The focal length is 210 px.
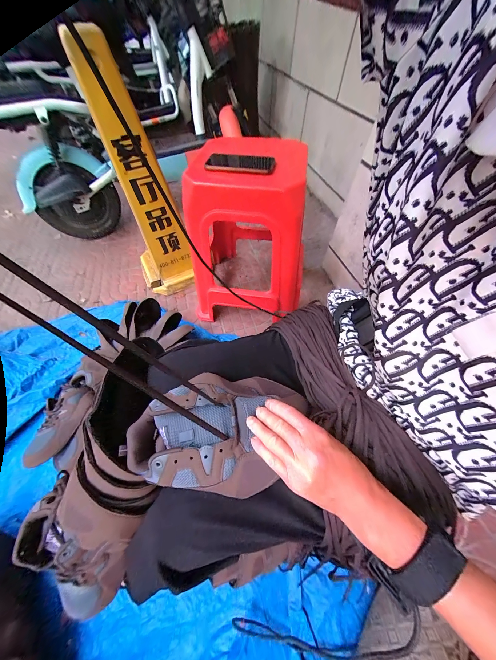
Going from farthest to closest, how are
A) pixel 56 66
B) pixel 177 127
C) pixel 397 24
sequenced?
pixel 177 127 → pixel 56 66 → pixel 397 24

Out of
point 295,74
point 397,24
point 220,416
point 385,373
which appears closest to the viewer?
point 397,24

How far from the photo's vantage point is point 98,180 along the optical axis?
38.17 inches

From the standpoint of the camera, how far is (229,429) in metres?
0.24

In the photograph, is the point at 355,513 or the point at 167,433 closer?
the point at 355,513

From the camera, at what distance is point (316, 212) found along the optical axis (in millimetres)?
1226

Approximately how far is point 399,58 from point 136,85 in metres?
2.46

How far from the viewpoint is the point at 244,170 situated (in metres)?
0.49

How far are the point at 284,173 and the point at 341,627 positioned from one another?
1.01 meters

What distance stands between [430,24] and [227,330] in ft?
2.52

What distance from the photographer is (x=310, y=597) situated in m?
0.46

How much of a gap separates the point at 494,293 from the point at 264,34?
2.74 m

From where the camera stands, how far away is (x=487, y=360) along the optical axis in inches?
5.61

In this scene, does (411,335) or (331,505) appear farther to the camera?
(331,505)

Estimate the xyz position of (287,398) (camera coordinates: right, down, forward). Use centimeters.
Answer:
(6.2, 10.8, 33.6)

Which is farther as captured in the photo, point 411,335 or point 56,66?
point 56,66

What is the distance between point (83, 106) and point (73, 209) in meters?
0.38

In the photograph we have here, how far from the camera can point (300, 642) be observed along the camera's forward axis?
41.5cm

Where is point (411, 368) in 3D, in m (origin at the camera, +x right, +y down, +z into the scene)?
(0.134, 0.032, 0.175)

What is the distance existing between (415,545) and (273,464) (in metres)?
0.12

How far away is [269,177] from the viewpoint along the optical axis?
48.5cm

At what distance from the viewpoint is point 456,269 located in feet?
0.49

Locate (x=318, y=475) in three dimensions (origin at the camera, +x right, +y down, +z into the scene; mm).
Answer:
(64, 133, 194)
